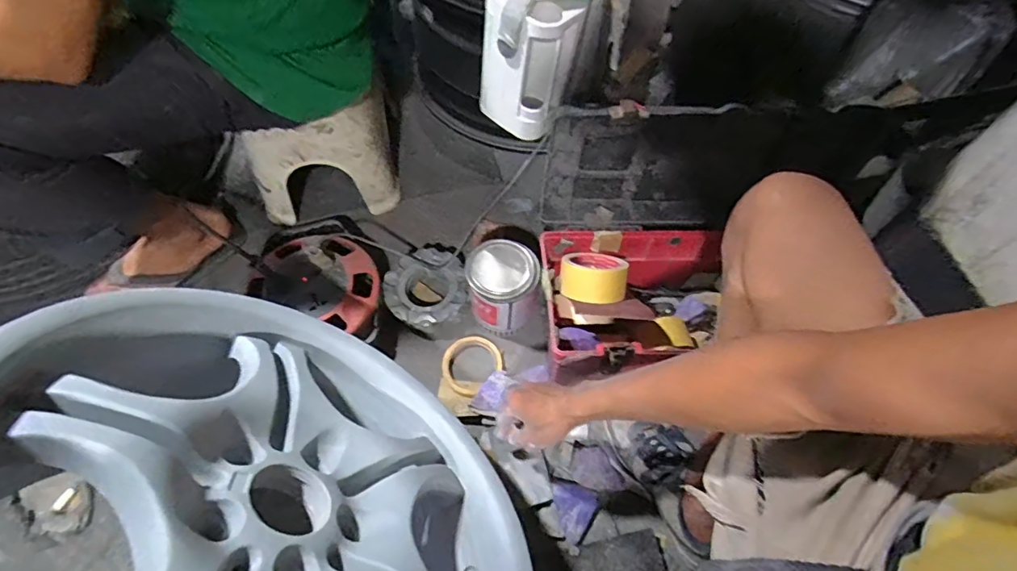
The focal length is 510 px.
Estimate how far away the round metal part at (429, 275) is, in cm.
82.0
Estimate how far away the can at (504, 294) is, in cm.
77.7
